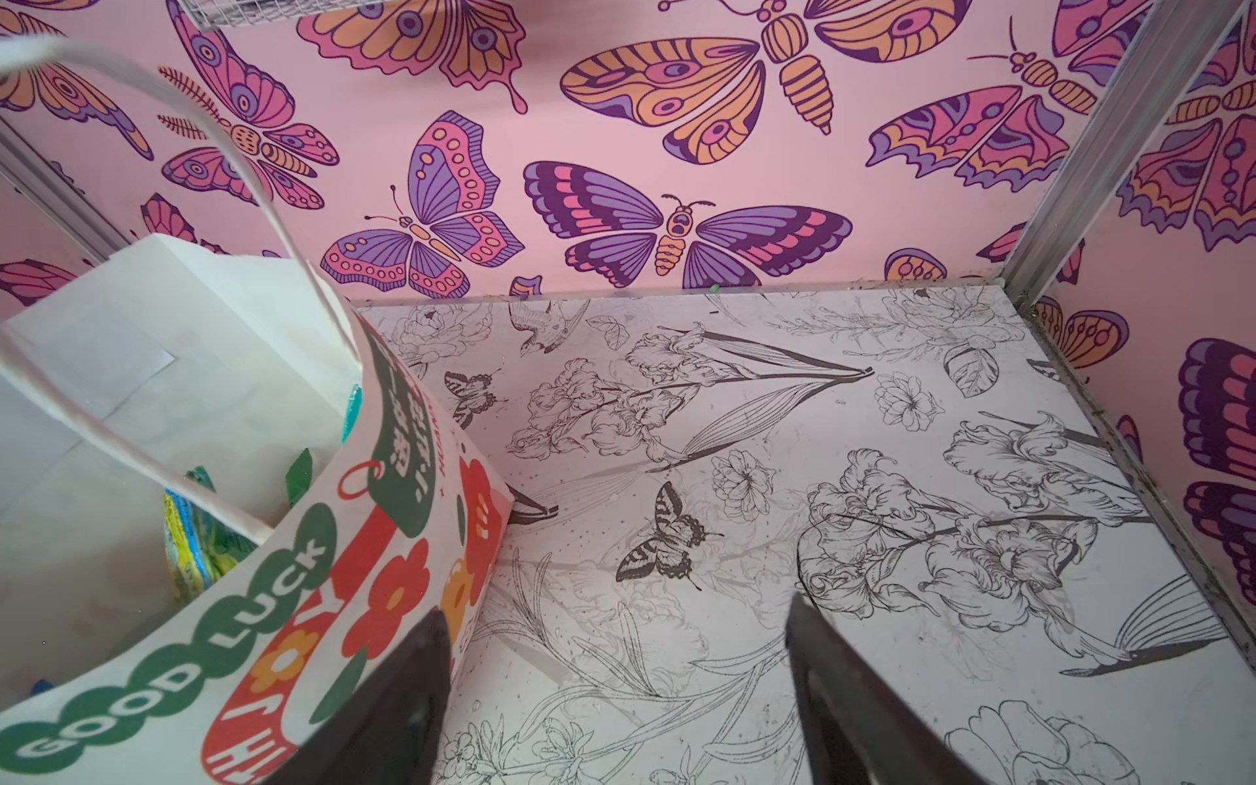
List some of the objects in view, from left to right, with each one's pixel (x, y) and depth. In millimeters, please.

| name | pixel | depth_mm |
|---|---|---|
| yellow blue snack packet | [201, 549] | 208 |
| white paper shopping bag | [371, 512] | 155 |

